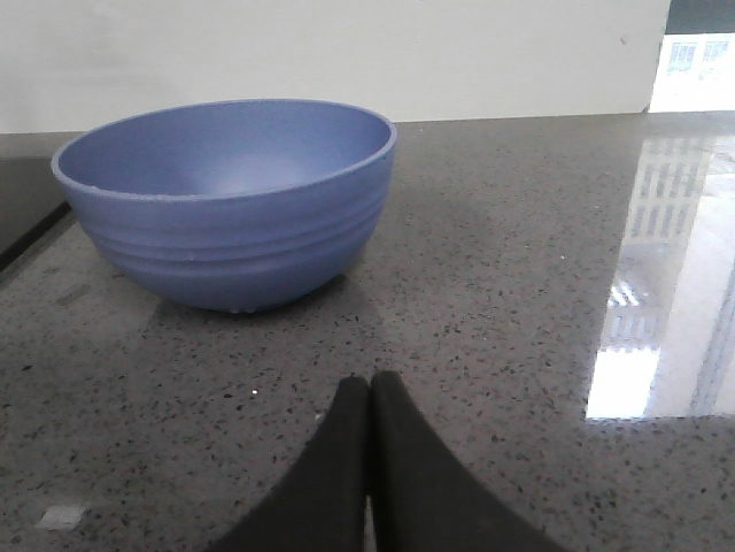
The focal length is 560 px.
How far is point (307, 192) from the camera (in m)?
0.192
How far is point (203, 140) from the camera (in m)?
0.312
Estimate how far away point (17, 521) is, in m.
0.166
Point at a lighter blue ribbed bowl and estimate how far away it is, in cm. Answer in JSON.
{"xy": [231, 201], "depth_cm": 18.1}
